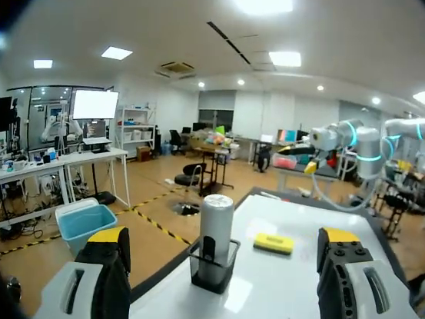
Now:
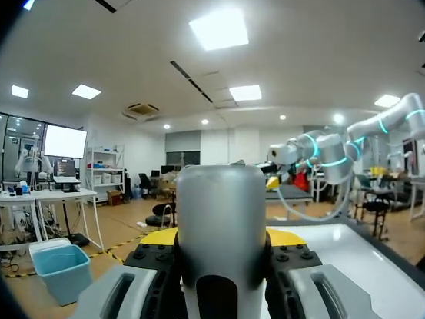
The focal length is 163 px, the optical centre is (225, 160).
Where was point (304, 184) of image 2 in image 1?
[333, 159]
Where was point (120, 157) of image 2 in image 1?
[151, 114]
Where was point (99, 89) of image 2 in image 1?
[130, 50]
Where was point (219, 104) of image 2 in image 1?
[257, 67]
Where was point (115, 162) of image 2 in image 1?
[146, 119]
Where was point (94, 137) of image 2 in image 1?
[125, 95]
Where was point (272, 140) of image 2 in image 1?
[307, 108]
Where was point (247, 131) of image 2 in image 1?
[283, 97]
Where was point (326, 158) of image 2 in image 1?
[362, 151]
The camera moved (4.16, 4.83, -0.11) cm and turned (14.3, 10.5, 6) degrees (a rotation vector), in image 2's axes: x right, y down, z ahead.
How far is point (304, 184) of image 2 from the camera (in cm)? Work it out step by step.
Match in image 1: (333, 159)
Lens distortion: too large to triangulate
Depth by eye ≈ 398.4 cm
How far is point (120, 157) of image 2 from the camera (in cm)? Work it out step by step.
Match in image 1: (151, 114)
Lens distortion: too large to triangulate
Depth by eye ≈ 425.9 cm
